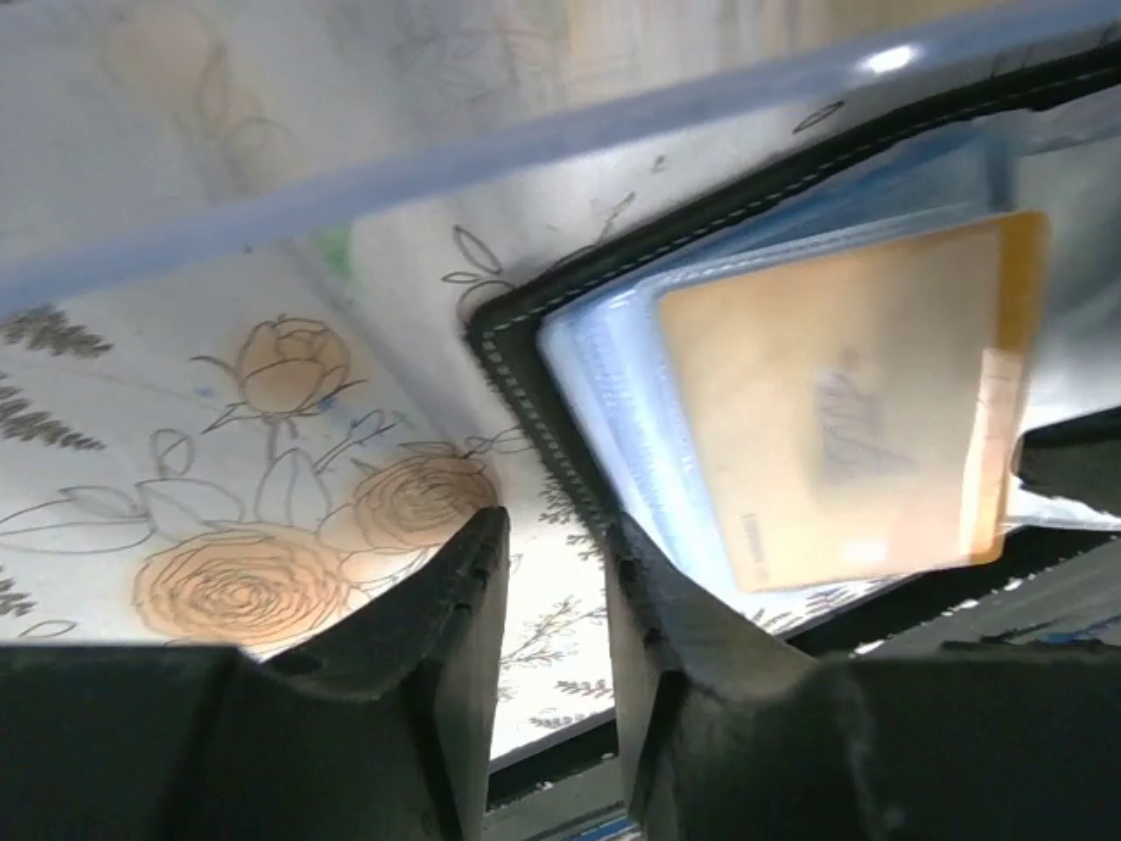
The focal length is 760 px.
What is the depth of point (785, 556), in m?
0.163
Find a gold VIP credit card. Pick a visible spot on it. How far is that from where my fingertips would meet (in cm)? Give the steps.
Where the fingertips would meet: pixel (553, 523), depth ≈ 14.9 cm
Gold VIP credit card: pixel (846, 354), depth ≈ 12.5 cm
Ahead = object depth - fingertip depth = 12.5 - 14.9 = -2.4 cm
Right of the fingertips ≈ 4.9 cm
Down from the fingertips ≈ -3.1 cm
Distance = √(ahead² + right² + down²) = √((-2.4)² + 4.9² + (-3.1)²) = 6.3 cm
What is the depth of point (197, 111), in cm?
8.8
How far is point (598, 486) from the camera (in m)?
0.149
